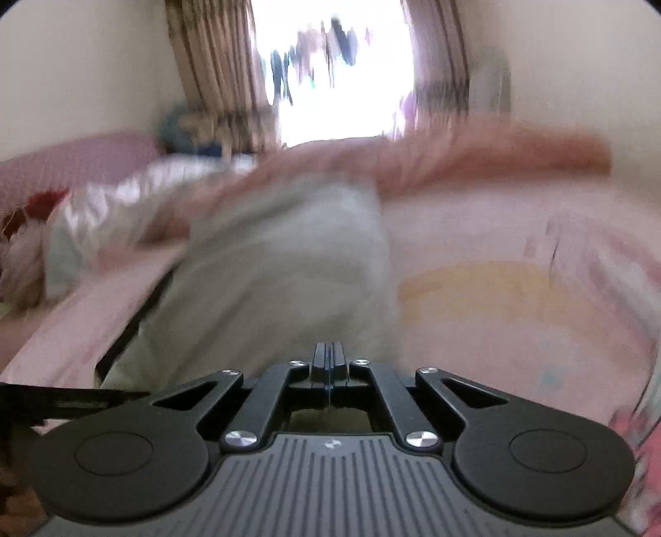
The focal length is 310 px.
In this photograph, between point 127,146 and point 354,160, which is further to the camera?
point 127,146

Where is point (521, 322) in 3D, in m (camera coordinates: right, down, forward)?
(0.175, 0.038, 0.247)

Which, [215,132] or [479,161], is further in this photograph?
[215,132]

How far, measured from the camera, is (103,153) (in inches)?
47.18

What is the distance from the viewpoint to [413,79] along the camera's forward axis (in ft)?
6.458

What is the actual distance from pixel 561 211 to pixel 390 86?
2514mm

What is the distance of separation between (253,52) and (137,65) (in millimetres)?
918

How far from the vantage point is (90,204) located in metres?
0.702

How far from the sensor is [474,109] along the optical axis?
1933 millimetres

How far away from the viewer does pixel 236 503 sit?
3.9 cm

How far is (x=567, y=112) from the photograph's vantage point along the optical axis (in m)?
1.180

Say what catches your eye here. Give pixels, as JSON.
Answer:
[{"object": "bright curtained window", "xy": [343, 83]}]

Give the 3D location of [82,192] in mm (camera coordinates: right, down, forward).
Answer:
(-808, -287, 708)

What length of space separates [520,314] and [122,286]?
23.97 inches

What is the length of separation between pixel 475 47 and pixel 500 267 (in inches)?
98.48

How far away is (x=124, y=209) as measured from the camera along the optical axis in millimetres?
661

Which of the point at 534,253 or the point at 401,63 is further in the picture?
the point at 401,63

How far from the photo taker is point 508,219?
0.438 m
